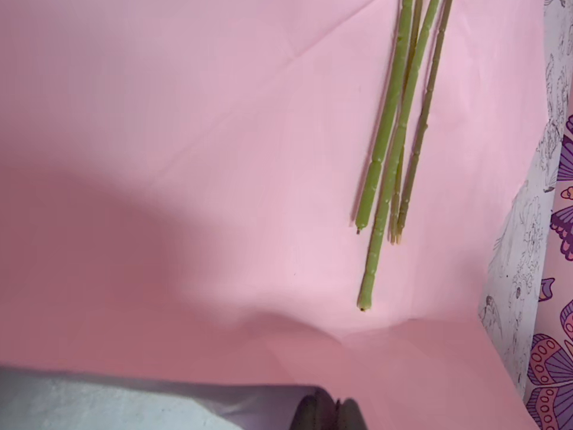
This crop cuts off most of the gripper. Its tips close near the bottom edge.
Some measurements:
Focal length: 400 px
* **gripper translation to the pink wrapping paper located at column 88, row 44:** 2 in to the left, 3 in up, 1 in forward
